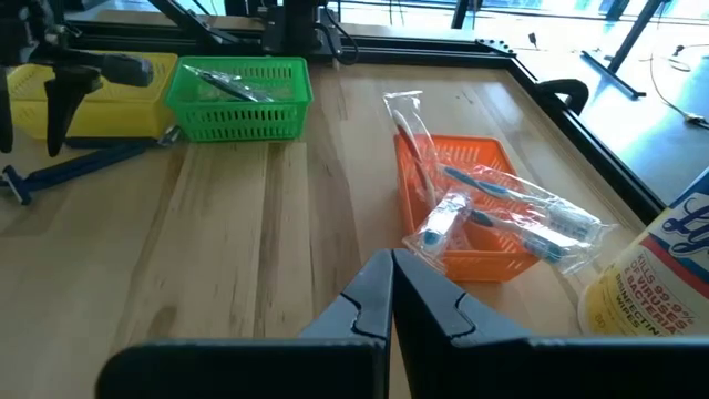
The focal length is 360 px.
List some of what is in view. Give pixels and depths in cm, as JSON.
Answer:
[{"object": "razor", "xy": [78, 165], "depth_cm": 35.3}]

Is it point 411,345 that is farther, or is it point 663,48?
point 663,48

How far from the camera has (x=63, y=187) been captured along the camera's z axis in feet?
1.130

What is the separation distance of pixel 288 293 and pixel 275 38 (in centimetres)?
44.9

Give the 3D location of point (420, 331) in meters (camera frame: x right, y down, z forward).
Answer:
(0.012, 0.027, 0.073)

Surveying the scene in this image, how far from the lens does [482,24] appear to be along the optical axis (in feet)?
10.762

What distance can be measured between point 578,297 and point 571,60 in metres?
3.392

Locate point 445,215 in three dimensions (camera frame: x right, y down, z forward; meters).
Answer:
(0.064, 0.012, 0.270)

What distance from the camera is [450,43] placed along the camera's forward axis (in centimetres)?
66.7

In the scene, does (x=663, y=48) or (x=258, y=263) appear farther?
(x=663, y=48)

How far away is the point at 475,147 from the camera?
37.7 centimetres

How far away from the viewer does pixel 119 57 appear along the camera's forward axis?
299 millimetres

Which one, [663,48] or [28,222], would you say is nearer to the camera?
[28,222]

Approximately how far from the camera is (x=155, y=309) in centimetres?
26.8

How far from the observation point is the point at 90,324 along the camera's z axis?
256 millimetres

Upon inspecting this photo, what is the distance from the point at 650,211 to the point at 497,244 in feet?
0.693

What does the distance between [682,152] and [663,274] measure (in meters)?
2.607

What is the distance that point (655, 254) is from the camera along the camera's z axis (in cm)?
22.3
